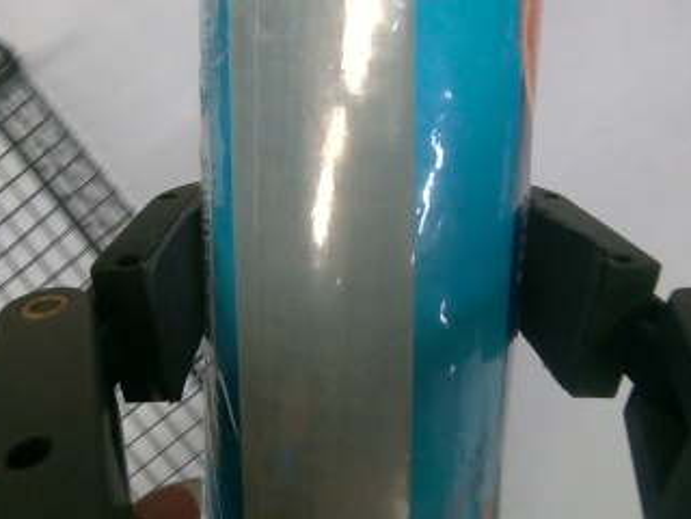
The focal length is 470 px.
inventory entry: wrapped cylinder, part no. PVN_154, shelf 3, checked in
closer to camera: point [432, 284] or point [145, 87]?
point [432, 284]
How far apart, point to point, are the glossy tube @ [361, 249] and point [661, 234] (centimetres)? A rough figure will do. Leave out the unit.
23
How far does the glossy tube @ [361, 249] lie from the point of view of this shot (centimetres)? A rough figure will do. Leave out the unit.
7
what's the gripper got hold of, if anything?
it's holding a shiny blue and grey cylinder-shaped package.
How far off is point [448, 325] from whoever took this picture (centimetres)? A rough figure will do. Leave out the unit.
8
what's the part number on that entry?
PVN_154
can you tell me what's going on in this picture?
a dark two-jaw gripper is closed around a shiny blue and silver-grey cylinder wrapped in clear plastic, with a pale surface and a black wire grid behind it.
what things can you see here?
a blue and grey plastic-wrapped cylinder, two dark gripper jaws, a black wire grid, a pale surface and what looks like a fingertip.
